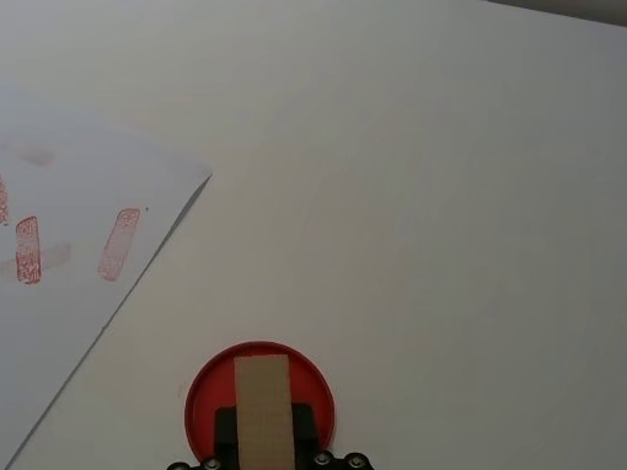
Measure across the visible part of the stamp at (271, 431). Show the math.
Actual size ≈ 1.7 cm
Opposite edges: (238, 433), (293, 430)
Size in pixels = √((293 - 238)² + (433 - 430)²) = 55 px
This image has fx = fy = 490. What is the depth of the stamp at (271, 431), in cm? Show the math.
Depth = focal length × actual size / size in pixels = 490 × 1.7 / 55 = 15.1 cm
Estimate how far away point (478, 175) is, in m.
0.250
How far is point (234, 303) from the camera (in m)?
0.237
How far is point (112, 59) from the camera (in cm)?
31.2
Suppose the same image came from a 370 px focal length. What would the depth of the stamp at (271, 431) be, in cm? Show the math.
Depth = focal length × actual size / size in pixels = 370 × 1.7 / 55 = 11.4 cm
